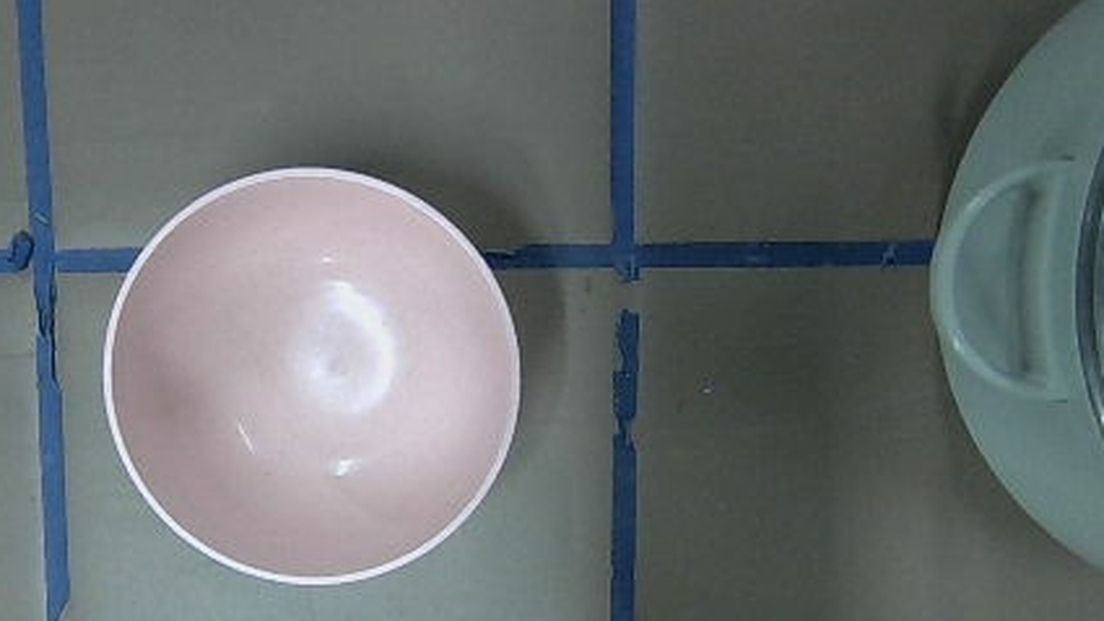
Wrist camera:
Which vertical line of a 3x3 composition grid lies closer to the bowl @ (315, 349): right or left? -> Left
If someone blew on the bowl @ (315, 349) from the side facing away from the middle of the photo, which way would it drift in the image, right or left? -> Right
